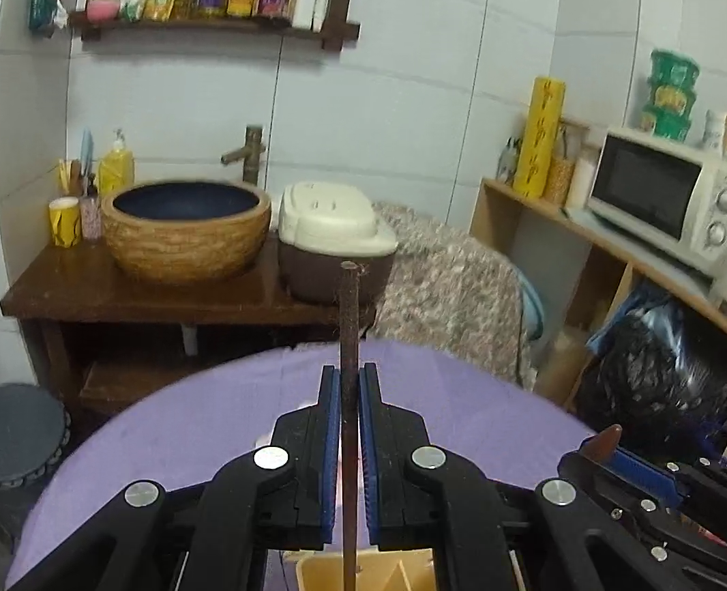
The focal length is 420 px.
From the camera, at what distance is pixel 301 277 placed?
30.65 inches

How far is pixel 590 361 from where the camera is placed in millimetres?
869

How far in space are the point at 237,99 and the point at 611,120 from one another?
3.440 ft

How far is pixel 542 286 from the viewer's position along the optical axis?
4.270 feet

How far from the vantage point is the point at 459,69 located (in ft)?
3.641

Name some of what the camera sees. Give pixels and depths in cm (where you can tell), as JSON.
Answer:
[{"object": "dark brown chopstick", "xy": [349, 332]}, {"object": "basin", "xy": [185, 229], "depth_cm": 69.6}, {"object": "microwave", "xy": [663, 195], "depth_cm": 75.9}, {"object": "rice cooker", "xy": [332, 239], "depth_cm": 72.6}]

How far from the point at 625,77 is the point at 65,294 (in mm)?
1480

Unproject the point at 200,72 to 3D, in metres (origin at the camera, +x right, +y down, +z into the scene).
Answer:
(-0.424, -0.576, 0.920)

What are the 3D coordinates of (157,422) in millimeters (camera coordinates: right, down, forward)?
(-256, 162, 464)

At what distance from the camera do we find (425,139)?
3.921 feet

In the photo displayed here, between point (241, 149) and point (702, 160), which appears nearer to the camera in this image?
point (702, 160)

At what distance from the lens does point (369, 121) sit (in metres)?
1.121

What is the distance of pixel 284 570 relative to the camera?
1.099ft

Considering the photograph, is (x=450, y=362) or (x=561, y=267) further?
(x=561, y=267)

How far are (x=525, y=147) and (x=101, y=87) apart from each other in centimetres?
120.4

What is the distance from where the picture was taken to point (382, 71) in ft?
3.473

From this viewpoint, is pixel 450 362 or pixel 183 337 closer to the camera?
pixel 450 362

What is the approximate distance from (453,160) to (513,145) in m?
0.213
